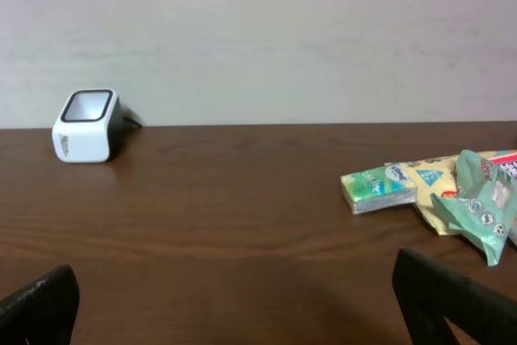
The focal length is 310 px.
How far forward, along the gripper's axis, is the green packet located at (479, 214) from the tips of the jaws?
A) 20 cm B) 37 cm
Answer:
A)
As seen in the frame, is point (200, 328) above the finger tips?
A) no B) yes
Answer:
A)
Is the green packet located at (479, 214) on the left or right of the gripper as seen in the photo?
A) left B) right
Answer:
B)
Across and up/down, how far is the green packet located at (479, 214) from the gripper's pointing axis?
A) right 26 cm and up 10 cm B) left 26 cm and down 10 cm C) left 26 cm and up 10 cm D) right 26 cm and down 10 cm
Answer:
D)
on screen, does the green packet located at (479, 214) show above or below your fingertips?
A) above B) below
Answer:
A)
